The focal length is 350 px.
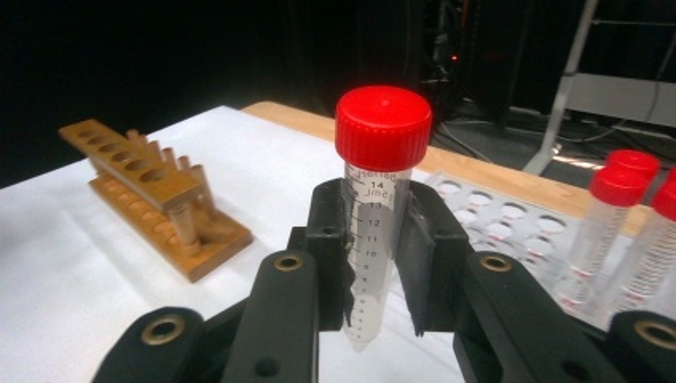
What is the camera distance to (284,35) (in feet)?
4.91

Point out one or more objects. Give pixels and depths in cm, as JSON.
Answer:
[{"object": "red cap", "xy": [383, 131], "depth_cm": 5.7}]

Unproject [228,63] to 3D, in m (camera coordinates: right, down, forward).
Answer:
(-0.417, -0.491, 1.329)

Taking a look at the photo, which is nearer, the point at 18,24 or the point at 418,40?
the point at 18,24

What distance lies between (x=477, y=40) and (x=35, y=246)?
205.2 centimetres

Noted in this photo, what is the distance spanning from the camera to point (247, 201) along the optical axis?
0.39 meters

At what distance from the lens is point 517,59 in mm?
1397

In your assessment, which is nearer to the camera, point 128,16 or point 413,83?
point 128,16

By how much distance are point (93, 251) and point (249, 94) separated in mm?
1243

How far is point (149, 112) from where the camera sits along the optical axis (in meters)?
1.08

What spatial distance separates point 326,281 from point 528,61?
2.21m

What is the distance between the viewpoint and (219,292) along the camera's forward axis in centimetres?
28.6

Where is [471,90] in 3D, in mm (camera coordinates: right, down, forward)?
(783, -588, 2021)

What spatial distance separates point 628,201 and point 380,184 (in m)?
0.16

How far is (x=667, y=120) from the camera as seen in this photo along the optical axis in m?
1.24

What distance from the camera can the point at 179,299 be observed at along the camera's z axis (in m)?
0.28

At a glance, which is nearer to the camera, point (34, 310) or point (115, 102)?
point (34, 310)

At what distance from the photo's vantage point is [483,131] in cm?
185.7
